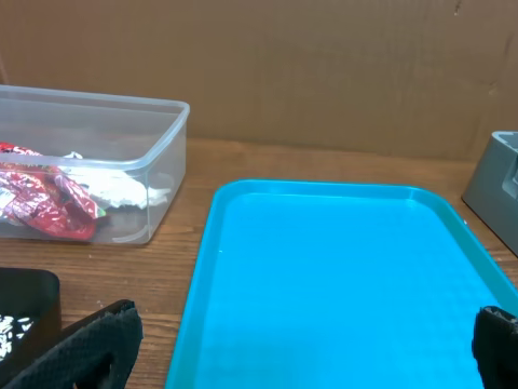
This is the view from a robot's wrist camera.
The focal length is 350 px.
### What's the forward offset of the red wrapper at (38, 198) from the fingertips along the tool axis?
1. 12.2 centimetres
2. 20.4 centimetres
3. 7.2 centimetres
2. 20.4 centimetres

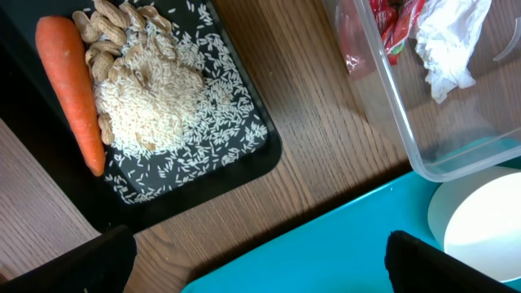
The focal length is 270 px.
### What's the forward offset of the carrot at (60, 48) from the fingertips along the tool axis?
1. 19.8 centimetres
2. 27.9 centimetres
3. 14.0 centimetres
3. 14.0 centimetres

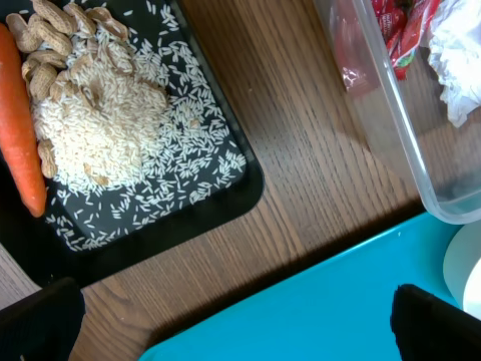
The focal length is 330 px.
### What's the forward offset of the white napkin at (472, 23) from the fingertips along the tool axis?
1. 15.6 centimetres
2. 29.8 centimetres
1. 15.6 centimetres

